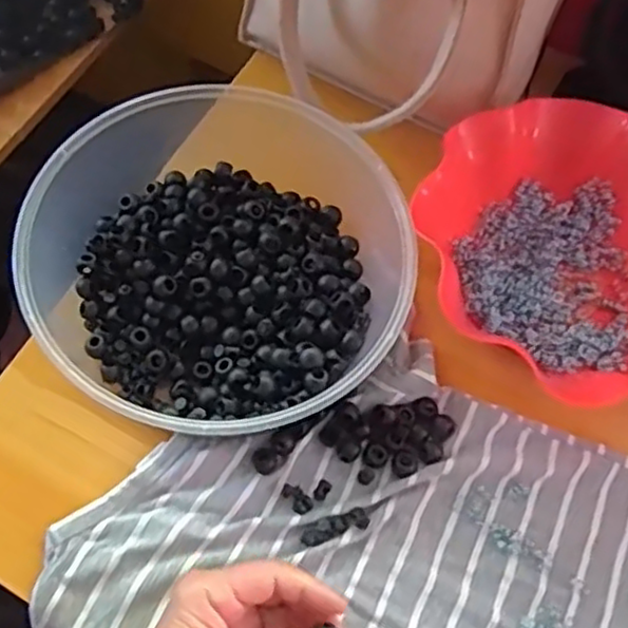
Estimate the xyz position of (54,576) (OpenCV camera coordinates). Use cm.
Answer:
(-15.1, 15.3, 40.5)

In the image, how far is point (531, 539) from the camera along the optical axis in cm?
46.1

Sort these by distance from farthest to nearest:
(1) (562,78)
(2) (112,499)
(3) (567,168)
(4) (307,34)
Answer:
(1) (562,78), (3) (567,168), (4) (307,34), (2) (112,499)

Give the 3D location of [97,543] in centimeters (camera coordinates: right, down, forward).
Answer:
(-13.0, 13.7, 41.9)

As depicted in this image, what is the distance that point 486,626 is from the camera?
435mm

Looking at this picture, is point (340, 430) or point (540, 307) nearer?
point (340, 430)

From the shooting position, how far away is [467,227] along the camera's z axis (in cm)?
54.3

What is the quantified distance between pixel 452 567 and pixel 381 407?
103mm

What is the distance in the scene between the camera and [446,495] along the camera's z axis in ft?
1.526

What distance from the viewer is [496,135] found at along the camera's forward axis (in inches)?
20.92

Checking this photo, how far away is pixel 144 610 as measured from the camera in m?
0.408

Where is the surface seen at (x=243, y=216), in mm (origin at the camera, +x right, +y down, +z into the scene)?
(-49, -66, 481)

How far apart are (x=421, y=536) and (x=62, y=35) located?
52.8cm

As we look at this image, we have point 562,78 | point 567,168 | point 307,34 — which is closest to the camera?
point 307,34

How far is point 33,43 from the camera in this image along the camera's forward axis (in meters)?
0.616

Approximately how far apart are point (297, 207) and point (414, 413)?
6.22 inches

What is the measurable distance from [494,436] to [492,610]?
10.5cm

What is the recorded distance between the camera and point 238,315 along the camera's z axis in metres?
0.469

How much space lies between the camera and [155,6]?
73.8cm

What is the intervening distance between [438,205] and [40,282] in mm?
282

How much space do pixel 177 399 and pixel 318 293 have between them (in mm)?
111

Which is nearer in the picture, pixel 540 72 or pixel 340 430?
pixel 340 430

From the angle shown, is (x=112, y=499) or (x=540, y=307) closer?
(x=112, y=499)
